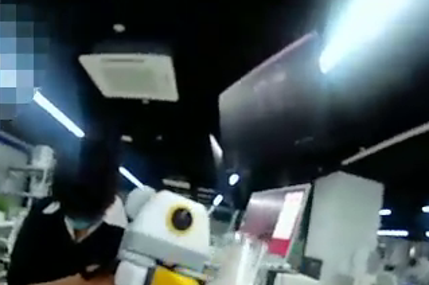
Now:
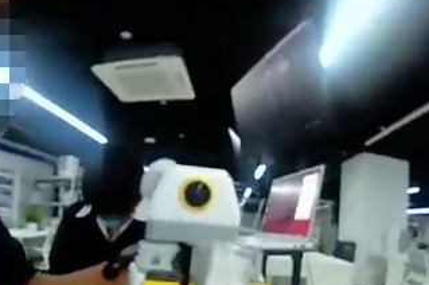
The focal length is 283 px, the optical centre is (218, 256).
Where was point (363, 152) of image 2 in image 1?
[339, 171]
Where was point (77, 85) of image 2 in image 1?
[61, 74]
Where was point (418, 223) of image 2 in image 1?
[386, 244]
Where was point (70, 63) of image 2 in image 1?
[58, 51]
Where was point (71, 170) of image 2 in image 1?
[45, 160]
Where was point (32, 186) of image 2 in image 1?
[5, 173]
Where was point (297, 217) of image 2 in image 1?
[276, 235]
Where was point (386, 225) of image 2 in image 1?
[355, 245]
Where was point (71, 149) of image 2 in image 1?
[47, 140]
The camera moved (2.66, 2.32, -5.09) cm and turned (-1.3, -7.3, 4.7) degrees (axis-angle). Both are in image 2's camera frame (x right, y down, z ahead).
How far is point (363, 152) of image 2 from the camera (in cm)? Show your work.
In image 1: (339, 171)
Lens distortion: too large to triangulate
Estimated depth ≈ 443.9 cm
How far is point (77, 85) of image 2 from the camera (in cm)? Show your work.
In image 1: (61, 74)
Lens distortion: too large to triangulate
Estimated depth ≈ 273.2 cm
